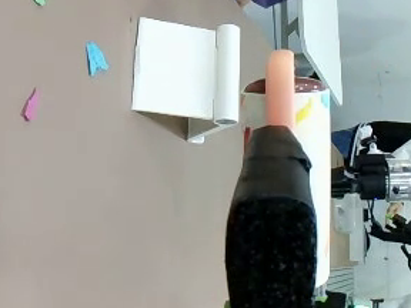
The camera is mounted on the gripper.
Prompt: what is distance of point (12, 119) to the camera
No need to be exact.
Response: Its depth is about 36cm.

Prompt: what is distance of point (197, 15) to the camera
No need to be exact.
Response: Its depth is about 67cm.

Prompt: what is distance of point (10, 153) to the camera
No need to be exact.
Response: Its depth is about 36cm.

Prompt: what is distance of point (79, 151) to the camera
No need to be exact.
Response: Its depth is about 43cm.

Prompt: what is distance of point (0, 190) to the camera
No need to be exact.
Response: Its depth is about 35cm.

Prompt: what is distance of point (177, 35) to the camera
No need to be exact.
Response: Its depth is about 54cm.

